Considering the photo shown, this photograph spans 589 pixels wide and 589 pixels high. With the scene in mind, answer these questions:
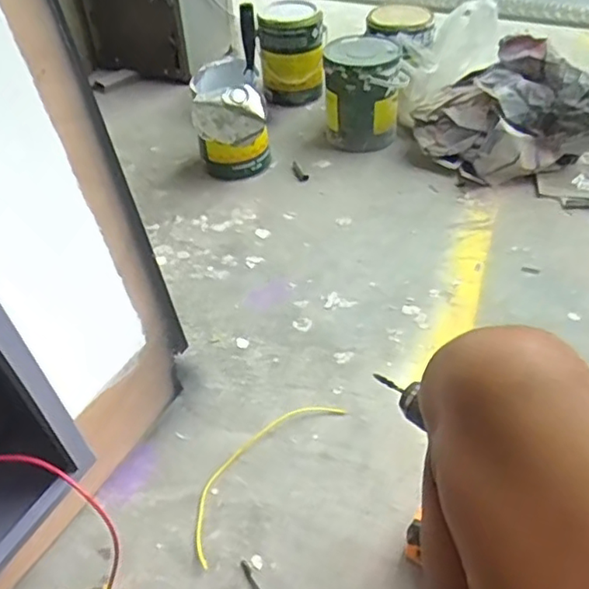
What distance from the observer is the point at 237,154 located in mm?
1295

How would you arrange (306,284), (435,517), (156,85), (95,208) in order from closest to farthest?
(435,517)
(95,208)
(306,284)
(156,85)

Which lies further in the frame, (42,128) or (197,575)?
(197,575)

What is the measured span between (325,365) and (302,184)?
52.2 cm

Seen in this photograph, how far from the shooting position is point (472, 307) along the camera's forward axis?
1035 mm

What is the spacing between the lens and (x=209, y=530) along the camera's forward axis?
2.495 ft

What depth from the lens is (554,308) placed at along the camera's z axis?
1006mm

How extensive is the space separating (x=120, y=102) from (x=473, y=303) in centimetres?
120.8

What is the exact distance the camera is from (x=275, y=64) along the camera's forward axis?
59.91 inches

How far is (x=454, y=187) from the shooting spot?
1.310 meters

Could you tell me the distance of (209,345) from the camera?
996mm

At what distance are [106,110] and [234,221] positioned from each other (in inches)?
29.18

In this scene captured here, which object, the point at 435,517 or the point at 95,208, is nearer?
the point at 435,517

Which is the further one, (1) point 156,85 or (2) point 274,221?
(1) point 156,85

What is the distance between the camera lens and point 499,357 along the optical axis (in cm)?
40.3

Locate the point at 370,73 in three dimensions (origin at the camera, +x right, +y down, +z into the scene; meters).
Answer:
(0.160, -0.466, 1.305)

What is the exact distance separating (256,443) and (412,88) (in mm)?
892

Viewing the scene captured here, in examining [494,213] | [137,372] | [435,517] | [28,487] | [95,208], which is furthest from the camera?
[494,213]

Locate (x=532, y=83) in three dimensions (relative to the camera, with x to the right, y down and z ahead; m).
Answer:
(0.497, -0.440, 1.292)

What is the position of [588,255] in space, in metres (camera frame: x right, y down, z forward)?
(0.539, -0.072, 1.135)

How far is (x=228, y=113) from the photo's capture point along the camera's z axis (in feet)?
4.006

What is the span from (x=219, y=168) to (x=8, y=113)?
74.7cm

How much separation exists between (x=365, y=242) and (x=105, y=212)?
0.557 meters
